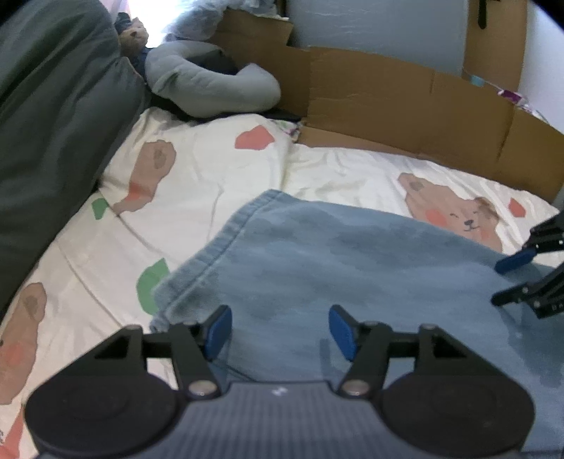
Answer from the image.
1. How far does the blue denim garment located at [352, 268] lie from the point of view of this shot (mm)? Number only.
233
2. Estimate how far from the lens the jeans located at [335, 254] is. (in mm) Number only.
241
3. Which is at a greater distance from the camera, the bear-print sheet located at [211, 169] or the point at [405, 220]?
bear-print sheet located at [211, 169]
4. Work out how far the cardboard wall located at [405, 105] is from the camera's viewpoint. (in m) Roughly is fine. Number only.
0.49
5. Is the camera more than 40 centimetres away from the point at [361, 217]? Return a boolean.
False
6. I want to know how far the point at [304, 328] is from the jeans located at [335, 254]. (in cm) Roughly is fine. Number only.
8
